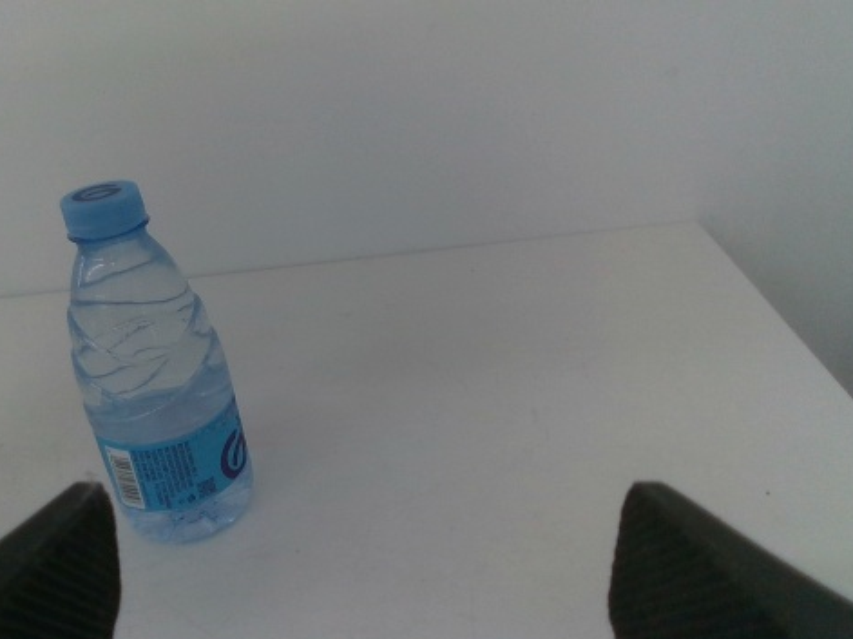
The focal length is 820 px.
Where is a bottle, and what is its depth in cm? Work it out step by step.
Location: (151, 370)
Edges: (98, 186), (199, 537)
Apparent span = √((199 - 98)² + (537 - 186)²) = 365 px
Actual span ≈ 16.5 cm
Depth = focal length × actual span / apparent span = 820 × 16.5 / 365 = 37.1 cm
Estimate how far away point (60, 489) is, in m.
0.43
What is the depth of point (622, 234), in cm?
62.9
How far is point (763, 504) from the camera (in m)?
0.36
